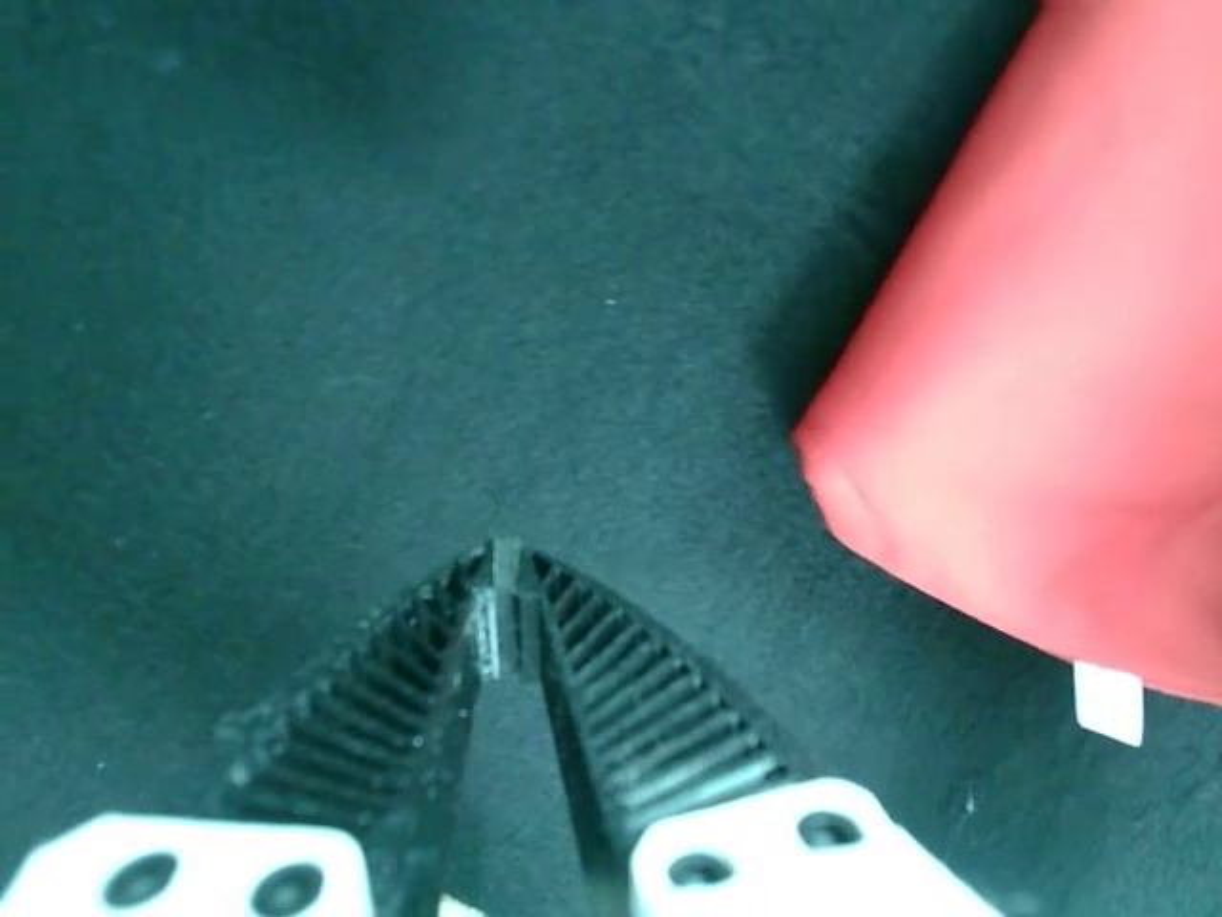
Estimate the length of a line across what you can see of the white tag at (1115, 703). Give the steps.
Real size ≈ 1.6 cm
Edge pixels: (1075, 703), (1142, 703)
Size in the image = 1142 − 1075 = 67 px
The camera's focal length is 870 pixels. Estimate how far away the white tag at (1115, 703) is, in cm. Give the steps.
Distance = focal length × real size ÷ size in the image = 870 × 1.6 ÷ 67 = 20.8 cm
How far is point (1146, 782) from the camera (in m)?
0.208
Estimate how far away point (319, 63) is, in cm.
18.6
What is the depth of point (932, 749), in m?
0.208
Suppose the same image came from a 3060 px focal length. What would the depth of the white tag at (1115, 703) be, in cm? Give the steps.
Distance = focal length × real size ÷ size in the image = 3060 × 1.6 ÷ 67 = 73.1 cm
